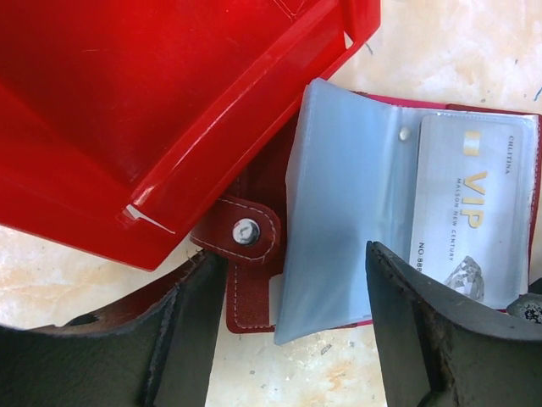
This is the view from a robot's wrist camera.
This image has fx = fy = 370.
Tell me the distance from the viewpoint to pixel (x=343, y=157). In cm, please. 13.4 cm
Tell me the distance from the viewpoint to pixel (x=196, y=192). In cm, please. 11.4 cm
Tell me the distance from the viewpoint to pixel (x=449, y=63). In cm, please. 17.1 cm
